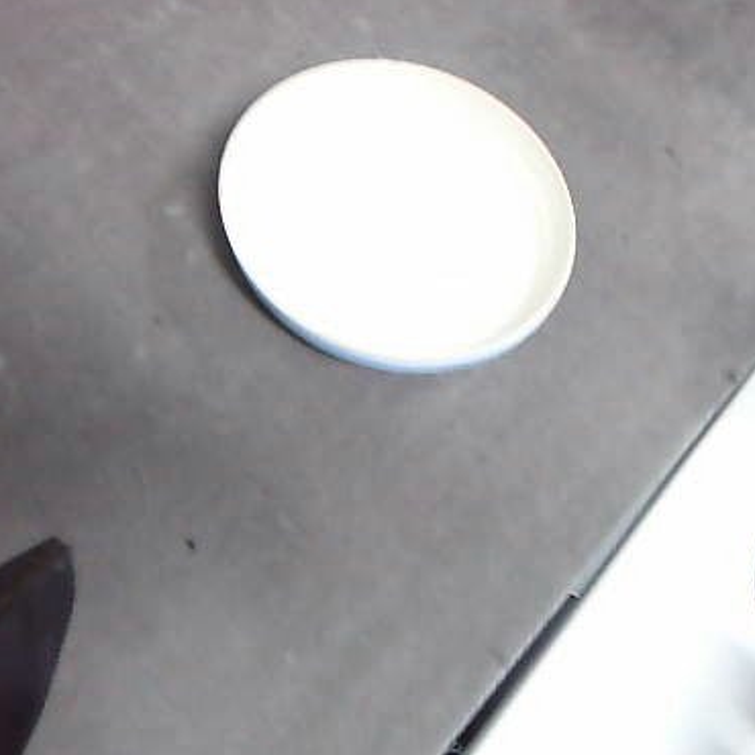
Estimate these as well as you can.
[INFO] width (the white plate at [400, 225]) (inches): 7.9
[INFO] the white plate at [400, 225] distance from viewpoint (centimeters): 53.9
